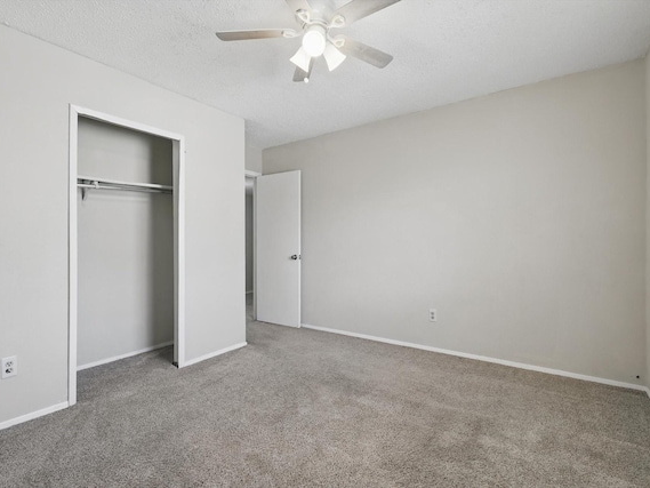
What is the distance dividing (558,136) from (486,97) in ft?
2.40

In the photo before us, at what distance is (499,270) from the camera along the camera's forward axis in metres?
3.02

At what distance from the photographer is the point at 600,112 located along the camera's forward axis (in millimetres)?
2554

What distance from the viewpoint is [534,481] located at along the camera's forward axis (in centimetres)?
155

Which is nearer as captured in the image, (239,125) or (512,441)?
(512,441)

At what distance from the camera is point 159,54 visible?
95.7 inches

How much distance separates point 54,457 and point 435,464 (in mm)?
2008

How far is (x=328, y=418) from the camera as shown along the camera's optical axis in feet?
7.02

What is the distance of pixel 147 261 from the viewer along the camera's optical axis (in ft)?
11.6

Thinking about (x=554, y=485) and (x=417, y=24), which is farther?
(x=417, y=24)

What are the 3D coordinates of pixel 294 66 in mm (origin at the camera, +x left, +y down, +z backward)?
(237, -1380, -2594)

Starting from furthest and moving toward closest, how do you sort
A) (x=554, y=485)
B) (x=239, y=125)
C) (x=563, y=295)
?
(x=239, y=125)
(x=563, y=295)
(x=554, y=485)

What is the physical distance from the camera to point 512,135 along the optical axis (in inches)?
116

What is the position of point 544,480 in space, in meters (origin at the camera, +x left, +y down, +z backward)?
(-1.05, 1.13, -1.55)

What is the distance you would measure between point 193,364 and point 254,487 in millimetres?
1813

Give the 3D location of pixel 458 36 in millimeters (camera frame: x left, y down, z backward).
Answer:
(-877, -1361, -2146)

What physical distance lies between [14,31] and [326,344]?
11.5 ft

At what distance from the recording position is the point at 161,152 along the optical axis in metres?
3.59

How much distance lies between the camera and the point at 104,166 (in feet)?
10.4

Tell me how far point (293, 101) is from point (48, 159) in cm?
198

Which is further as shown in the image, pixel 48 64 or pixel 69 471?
pixel 48 64

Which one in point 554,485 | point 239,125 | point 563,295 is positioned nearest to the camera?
point 554,485

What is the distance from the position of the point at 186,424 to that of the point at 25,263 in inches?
57.9
